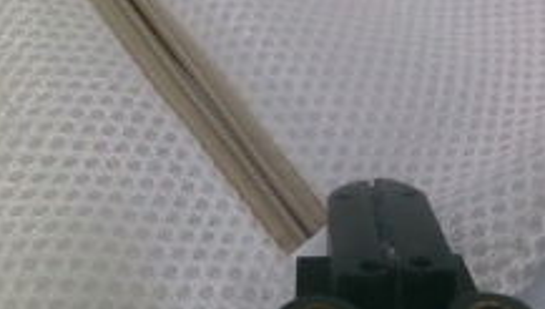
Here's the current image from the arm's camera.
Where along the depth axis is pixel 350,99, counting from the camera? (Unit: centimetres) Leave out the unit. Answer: 12.0
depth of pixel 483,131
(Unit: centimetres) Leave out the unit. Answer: 10.9
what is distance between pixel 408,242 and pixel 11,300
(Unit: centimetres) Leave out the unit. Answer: 6.6
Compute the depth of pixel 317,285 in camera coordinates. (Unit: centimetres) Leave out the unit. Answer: 7.8
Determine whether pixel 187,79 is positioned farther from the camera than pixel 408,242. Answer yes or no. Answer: Yes.
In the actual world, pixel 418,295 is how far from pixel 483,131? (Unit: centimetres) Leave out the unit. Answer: 5.1
